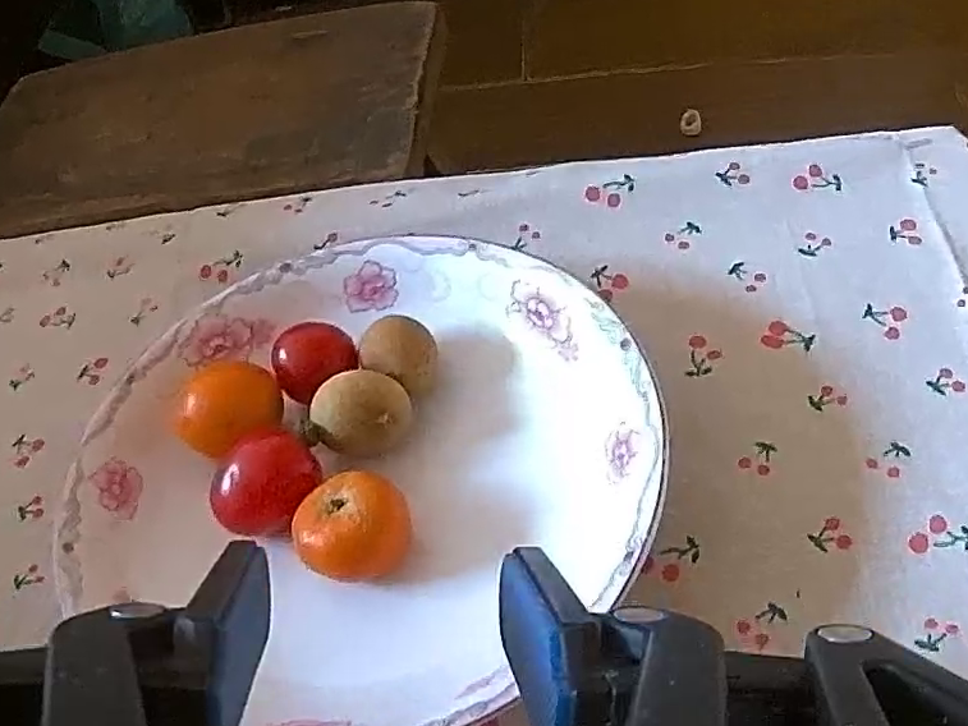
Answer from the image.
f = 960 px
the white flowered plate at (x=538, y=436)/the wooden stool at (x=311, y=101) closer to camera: white flowered plate
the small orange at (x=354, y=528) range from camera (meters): 0.265
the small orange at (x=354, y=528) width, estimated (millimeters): 34
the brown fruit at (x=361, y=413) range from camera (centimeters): 29.3
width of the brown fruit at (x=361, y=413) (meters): 0.030
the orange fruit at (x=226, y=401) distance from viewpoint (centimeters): 30.3
